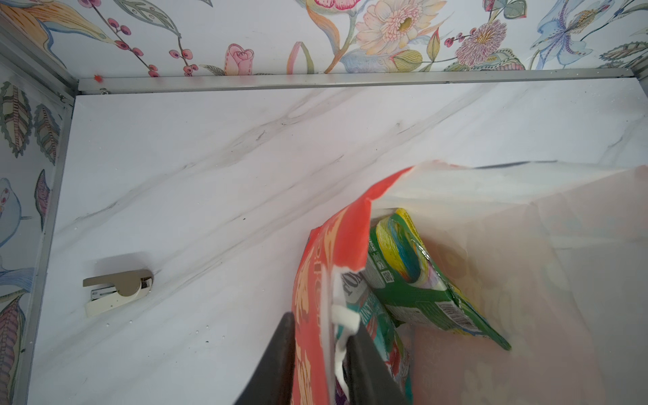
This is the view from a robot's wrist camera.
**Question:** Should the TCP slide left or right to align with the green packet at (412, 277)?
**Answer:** Right

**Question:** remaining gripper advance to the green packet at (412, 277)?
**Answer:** 3.0 in

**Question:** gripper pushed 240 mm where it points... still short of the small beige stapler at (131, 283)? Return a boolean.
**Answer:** False

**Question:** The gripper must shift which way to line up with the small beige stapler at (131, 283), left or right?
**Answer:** Left

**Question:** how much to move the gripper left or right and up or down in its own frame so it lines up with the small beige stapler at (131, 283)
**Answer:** Left by 8.6 in / down by 4.5 in

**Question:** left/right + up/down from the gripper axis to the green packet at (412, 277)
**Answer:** Right by 3.0 in / down by 2.0 in

